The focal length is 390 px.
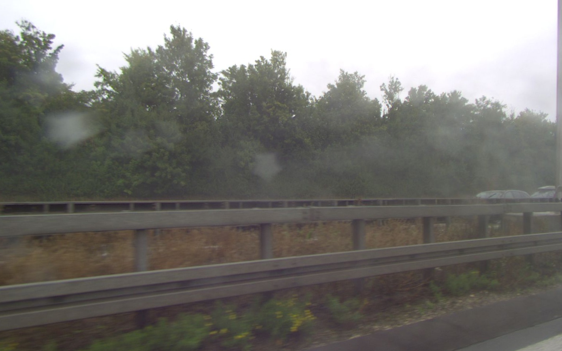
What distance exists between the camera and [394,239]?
5.90 meters

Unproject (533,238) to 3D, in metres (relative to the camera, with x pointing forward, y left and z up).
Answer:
(6.59, -4.21, -1.02)

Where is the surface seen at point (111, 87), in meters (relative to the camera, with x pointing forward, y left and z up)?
(29.58, 13.00, 6.54)

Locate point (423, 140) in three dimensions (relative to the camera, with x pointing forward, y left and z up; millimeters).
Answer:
(44801, -16294, 3807)

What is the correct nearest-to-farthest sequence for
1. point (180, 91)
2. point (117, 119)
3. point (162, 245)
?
point (162, 245), point (117, 119), point (180, 91)

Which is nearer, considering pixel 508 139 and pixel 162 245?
pixel 162 245

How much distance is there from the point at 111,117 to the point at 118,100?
160 centimetres

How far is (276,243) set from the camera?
5.58 m

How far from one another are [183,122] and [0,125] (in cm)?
1191

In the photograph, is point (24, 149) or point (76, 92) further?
point (76, 92)

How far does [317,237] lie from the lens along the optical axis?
657 centimetres

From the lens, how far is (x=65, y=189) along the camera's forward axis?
81.4ft

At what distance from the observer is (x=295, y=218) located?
4301 millimetres

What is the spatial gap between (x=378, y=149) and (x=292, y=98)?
10884 millimetres

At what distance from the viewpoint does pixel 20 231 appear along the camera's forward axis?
2927 mm

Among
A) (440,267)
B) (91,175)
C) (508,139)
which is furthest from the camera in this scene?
(508,139)

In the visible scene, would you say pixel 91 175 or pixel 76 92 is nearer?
pixel 91 175

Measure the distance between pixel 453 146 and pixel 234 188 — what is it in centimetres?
2827

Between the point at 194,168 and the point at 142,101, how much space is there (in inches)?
271

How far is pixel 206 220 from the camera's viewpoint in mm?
3797

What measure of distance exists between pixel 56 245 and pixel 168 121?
24.8 m

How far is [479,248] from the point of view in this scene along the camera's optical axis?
572 cm

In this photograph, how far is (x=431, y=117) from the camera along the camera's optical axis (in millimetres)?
49040
